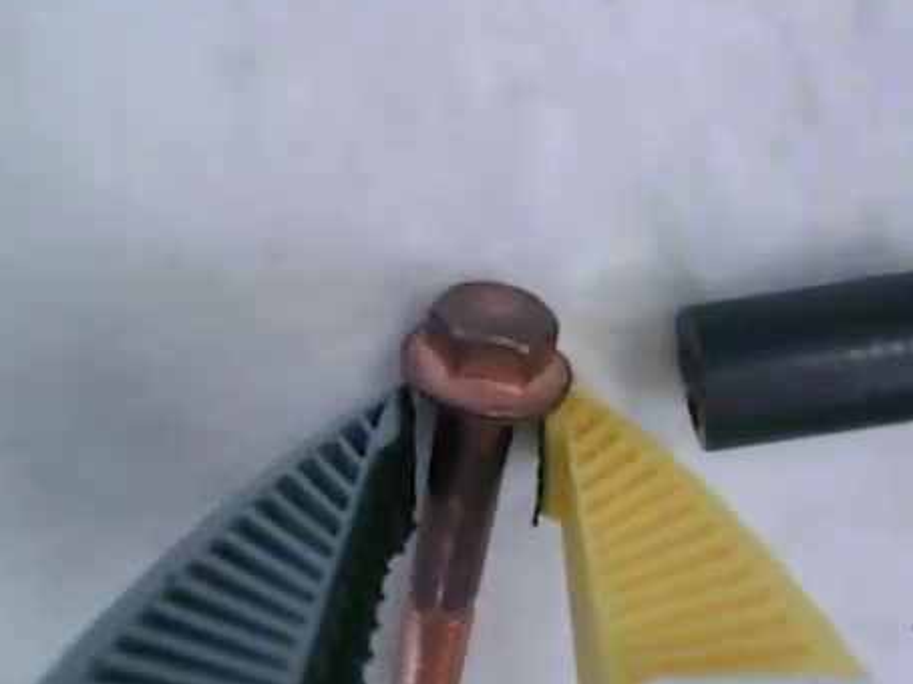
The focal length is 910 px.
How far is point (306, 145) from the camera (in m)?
0.11
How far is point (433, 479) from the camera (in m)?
0.12
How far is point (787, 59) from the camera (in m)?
0.11
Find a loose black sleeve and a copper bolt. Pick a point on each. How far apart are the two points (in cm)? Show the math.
Loose black sleeve: pixel (841, 357), depth ≈ 10.5 cm
Copper bolt: pixel (457, 491), depth ≈ 11.6 cm
Gap in the image plane ≈ 4.8 cm
Depth gap = 11.6 − 10.5 = 1.1 cm
Distance = √(gap in the image plane² + depth gap²) = √(4.8² + 1.1²) = 4.9 cm
